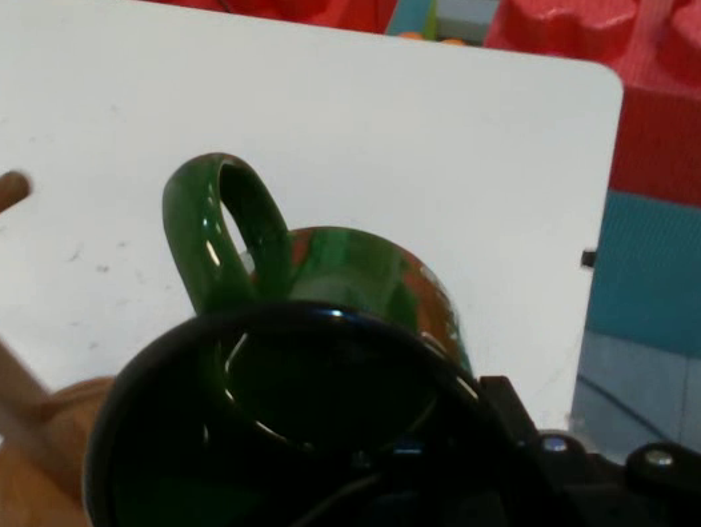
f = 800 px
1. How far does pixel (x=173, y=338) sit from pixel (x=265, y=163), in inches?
19.7
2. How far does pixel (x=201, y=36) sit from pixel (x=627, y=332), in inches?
27.1
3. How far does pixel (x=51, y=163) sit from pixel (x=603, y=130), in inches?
17.1
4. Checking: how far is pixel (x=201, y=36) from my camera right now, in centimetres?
72.0
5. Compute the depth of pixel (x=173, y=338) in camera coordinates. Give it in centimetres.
14.3
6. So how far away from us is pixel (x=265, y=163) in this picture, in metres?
0.634
